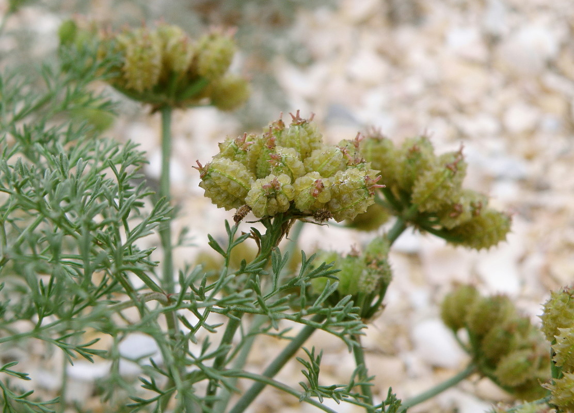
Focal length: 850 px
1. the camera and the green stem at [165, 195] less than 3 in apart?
no
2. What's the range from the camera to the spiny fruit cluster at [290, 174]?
5.0 in
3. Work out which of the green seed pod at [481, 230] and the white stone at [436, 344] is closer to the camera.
the green seed pod
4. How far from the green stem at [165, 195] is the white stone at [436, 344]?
4.2 in
